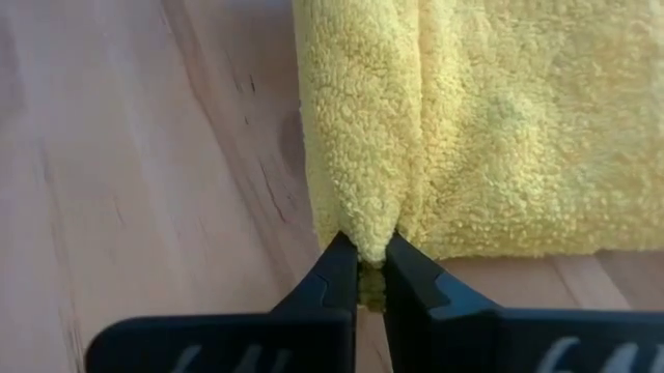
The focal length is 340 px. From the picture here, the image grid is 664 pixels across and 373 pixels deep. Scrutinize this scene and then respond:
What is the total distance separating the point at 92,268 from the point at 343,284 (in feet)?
0.37

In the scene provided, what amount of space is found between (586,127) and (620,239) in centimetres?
4.1

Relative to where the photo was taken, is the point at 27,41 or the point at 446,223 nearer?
the point at 446,223

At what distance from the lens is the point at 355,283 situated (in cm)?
7.3

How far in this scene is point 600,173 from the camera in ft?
0.38

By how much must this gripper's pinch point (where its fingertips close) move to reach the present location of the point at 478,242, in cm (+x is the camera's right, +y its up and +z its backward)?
(4.0, -0.1, -0.9)

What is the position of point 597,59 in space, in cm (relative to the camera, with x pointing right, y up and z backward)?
(9.6, 4.7, -12.2)

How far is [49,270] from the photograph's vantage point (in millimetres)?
130

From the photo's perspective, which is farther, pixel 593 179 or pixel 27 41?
pixel 27 41

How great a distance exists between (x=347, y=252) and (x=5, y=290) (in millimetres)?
139

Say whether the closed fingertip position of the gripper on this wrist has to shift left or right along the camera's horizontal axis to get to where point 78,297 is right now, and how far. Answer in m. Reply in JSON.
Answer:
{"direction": "left", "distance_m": 0.108}

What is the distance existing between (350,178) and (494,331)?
6.8 centimetres

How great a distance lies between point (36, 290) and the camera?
0.421 feet

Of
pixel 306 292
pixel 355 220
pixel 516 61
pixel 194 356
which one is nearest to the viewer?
pixel 194 356

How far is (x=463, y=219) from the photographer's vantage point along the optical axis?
117 millimetres

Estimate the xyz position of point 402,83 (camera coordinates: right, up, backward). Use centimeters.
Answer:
(2.1, 3.4, -10.8)

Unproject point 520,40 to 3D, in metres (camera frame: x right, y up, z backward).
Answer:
(0.071, 0.057, -0.129)

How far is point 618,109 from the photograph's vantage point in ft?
0.39

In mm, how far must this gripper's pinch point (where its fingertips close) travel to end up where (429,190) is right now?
31

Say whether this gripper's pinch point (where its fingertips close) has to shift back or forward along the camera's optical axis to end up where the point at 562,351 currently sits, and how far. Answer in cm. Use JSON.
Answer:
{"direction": "back", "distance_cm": 7.3}

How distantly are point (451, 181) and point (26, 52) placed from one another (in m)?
0.20

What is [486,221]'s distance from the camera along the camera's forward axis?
0.12m

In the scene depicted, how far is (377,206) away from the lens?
10.0 cm

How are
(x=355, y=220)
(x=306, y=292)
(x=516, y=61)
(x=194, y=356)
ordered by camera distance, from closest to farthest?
(x=194, y=356)
(x=306, y=292)
(x=355, y=220)
(x=516, y=61)

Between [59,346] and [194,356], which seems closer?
[194,356]

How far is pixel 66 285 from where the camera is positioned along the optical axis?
128 mm

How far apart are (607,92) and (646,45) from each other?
0.063ft
